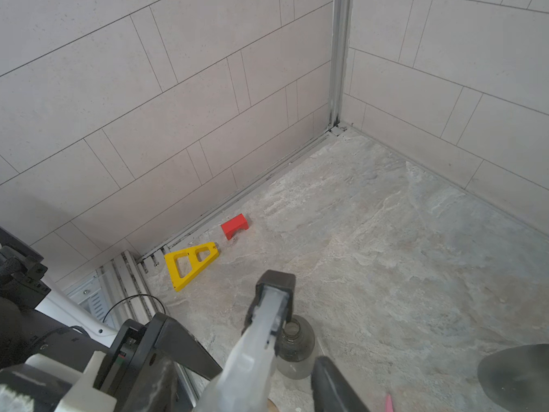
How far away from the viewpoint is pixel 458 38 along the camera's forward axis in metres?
0.555

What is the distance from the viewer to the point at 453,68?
0.587 meters

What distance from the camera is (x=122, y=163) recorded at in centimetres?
55.2

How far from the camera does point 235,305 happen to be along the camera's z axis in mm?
577

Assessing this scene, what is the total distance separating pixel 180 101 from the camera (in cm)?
56.3

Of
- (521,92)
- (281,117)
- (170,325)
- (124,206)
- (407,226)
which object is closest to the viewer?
(170,325)

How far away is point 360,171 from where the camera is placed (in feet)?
2.494

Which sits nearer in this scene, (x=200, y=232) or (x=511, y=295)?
(x=511, y=295)

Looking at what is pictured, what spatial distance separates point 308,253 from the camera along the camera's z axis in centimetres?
63.3

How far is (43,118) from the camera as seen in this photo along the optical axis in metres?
0.423

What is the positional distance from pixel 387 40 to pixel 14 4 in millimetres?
685

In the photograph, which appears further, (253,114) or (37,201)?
(253,114)

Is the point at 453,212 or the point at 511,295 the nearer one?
the point at 511,295

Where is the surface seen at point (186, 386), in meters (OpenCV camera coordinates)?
(-0.166, 0.316, 0.489)

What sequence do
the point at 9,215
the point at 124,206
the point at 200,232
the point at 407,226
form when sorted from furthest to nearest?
1. the point at 200,232
2. the point at 407,226
3. the point at 124,206
4. the point at 9,215

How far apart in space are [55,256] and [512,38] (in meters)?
0.953

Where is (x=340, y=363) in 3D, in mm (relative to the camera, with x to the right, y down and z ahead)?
(115, 265, 502)

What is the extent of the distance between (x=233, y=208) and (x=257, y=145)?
0.183 m

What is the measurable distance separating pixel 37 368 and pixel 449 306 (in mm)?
623

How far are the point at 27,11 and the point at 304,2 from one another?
520 millimetres

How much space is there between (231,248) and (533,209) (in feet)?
2.038

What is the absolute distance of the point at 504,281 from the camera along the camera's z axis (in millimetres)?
568

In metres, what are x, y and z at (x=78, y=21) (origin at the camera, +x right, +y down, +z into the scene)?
(-0.301, -0.263, 0.391)
